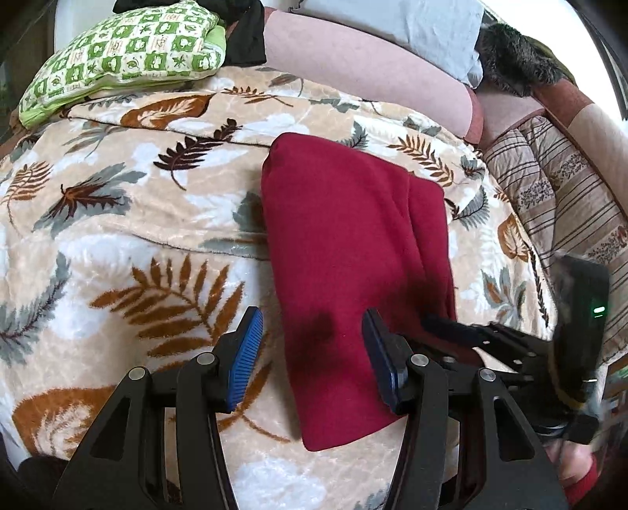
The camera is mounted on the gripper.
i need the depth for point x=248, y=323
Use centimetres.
10 cm
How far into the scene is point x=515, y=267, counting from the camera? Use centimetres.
35 cm
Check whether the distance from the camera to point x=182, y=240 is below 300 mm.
yes
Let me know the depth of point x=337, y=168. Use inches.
8 in
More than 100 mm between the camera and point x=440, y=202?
yes
